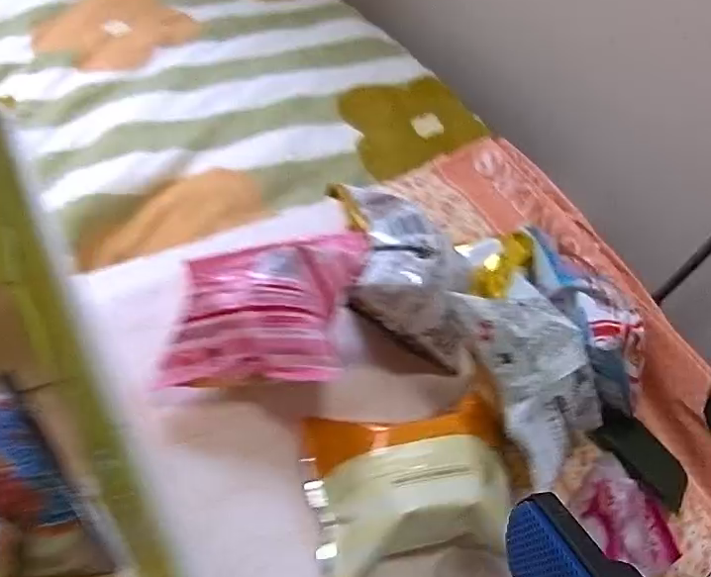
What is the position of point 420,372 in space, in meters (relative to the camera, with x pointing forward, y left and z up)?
(0.429, -0.047, -0.059)

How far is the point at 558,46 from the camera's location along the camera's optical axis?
1008 millimetres

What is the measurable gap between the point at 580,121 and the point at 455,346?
75.5cm

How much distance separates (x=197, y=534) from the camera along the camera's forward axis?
31.2cm

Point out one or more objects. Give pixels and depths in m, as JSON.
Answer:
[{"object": "snack packets", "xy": [465, 307], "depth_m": 0.335}]

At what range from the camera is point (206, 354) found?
0.339 metres

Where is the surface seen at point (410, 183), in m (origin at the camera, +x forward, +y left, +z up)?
(0.576, -0.054, 0.100)

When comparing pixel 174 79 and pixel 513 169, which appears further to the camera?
pixel 174 79

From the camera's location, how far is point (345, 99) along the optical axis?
96.0cm

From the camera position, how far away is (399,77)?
1040 millimetres

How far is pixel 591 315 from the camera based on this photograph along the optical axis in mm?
389

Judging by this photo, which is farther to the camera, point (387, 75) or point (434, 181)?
point (387, 75)

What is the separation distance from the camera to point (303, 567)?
31.8 cm

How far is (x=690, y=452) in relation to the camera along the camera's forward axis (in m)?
0.431

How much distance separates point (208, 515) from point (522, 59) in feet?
3.365

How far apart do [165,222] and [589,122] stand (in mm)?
736

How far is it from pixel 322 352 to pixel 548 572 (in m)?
0.231

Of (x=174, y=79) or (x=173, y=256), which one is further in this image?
(x=174, y=79)
